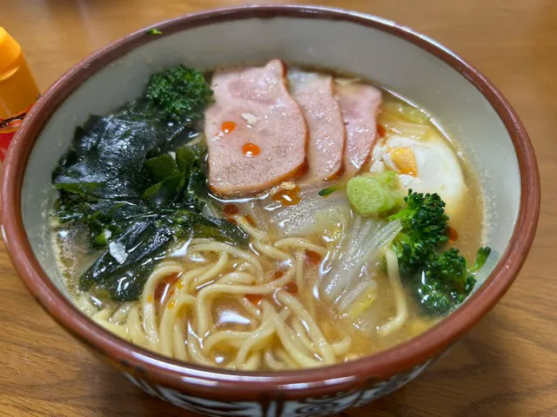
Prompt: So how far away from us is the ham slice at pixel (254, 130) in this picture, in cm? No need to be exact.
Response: About 31cm.

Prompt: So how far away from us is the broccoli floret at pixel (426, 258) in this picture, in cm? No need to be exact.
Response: About 26cm.

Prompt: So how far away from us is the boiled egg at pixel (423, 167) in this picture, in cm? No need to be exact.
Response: About 29cm.

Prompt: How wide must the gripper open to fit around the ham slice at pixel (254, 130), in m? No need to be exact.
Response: Around 0.05m, I'd say.

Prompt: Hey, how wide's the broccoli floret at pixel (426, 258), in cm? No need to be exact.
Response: That'd be about 3cm.

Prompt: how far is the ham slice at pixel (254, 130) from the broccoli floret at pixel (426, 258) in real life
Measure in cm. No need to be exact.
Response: I'd say 9cm.

